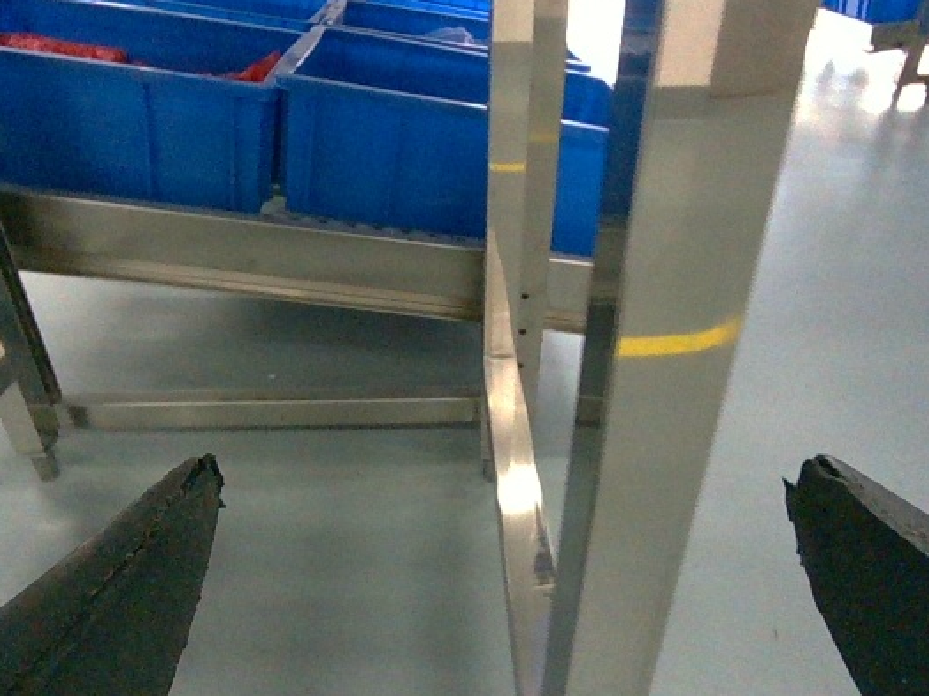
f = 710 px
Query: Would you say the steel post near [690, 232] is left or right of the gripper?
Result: Right
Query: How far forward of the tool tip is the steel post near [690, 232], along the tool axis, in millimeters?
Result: Around 96 millimeters
